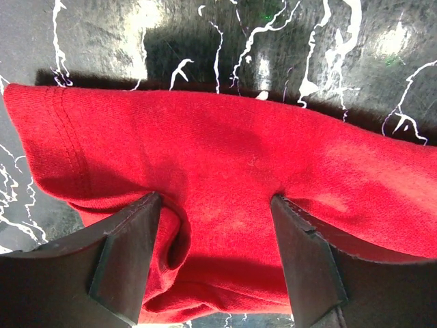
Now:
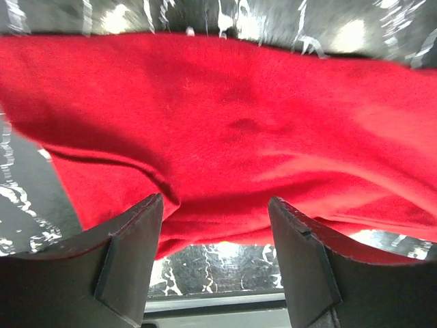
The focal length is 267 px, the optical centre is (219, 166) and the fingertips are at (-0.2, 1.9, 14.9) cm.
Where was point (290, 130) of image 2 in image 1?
[363, 220]
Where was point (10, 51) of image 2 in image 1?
[44, 102]
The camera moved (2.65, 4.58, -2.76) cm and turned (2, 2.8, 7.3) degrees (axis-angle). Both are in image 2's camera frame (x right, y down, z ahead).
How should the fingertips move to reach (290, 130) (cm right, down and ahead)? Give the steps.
Same point in image 1: (363, 220)
Lens distortion: small
With the camera's turn undone = (363, 220) rotated by (-2, -2.8, -7.3) degrees = (354, 211)
Parallax in y = 211 - 130 = 81 px
Pixels from centre = 211 - 166 = 45 px
Depth = (focal length * move down - pixels from centre * move ahead) / parallax = (267 * 4.58 - 45 * (-2.76)) / 81 = (1222.86 - (-124.2)) / 81 = 1347.06 / 81 = 16.6 cm
Right of the camera = (x - centre x) * depth / focal length = (290 - 219) * 16.6 / 267 = 4.4 cm
Down from the camera = (y - centre y) * depth / focal length = (130 - 166) * 16.6 / 267 = -2.2 cm
Offset = (right, down, depth) - fingertips = (4.4, -2.2, 16.6) - (-0.2, 1.9, 14.9) = (4.6, -4.1, 1.7) cm
Would the fingertips close on that exact spot? no
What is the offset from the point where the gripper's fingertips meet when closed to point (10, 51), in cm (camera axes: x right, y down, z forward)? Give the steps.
Same point in image 1: (44, 102)
Lens distortion: small
With the camera's turn undone = (44, 102) rotated by (-2, -2.8, -7.3) degrees = (20, 134)
Parallax in y = 134 - 51 = 83 px
Pixels from centre = 134 - 166 = -32 px
Depth = (focal length * move down - pixels from centre * move ahead) / parallax = (267 * 4.58 - (-32) * (-2.76)) / 83 = (1222.86 - 88.32) / 83 = 1134.54 / 83 = 13.7 cm
Right of the camera ≈ -10.9 cm
Down from the camera ≈ -5.9 cm
Offset = (right, down, depth) - fingertips = (-10.9, -5.9, 13.7) - (-0.2, 1.9, 14.9) = (-10.7, -7.8, -1.2) cm
Would the fingertips close on that exact spot? no
